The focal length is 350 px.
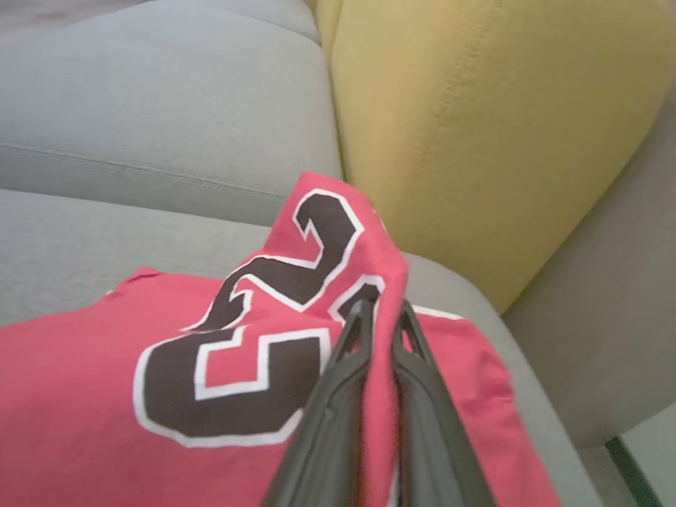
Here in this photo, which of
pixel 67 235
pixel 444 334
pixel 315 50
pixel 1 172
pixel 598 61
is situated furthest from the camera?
pixel 315 50

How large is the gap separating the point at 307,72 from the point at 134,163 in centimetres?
65.9

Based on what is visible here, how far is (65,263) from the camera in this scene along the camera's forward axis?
0.806 ft

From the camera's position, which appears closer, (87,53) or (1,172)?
(1,172)

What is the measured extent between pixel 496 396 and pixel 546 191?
0.329 m

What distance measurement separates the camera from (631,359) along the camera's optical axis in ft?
1.284

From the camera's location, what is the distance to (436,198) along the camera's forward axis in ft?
1.414

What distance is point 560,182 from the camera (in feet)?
1.380

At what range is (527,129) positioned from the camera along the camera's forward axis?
0.379m

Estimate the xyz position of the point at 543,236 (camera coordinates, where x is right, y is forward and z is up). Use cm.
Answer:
(29.8, 47.4, 2.6)

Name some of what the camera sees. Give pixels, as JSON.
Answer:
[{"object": "jersey", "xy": [136, 393]}]

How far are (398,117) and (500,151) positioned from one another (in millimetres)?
139

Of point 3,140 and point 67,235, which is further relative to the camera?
point 3,140

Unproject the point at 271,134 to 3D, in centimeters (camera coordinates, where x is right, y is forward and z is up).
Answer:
(-9.9, 55.2, 17.8)

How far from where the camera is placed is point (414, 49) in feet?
1.462

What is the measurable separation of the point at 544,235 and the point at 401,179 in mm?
227

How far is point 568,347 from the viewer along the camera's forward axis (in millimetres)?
481

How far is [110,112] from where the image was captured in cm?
47.0
